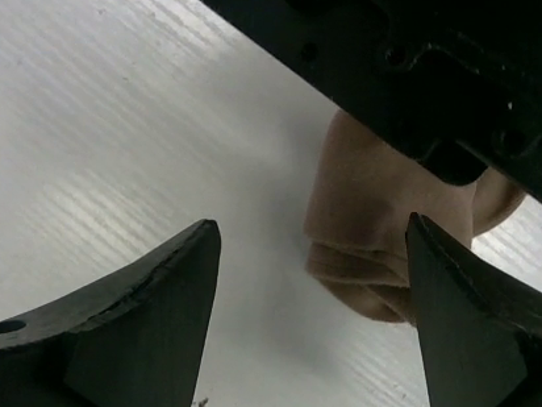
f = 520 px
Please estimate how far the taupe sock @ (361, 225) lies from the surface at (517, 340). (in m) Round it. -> 0.10
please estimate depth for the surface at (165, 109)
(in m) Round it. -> 0.20
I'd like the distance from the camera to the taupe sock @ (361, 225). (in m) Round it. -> 0.16
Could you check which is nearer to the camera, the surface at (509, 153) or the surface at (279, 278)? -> surface at (509, 153)
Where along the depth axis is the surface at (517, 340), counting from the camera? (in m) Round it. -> 0.06
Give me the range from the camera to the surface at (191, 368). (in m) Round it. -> 0.12
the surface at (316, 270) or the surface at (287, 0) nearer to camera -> surface at (287, 0)
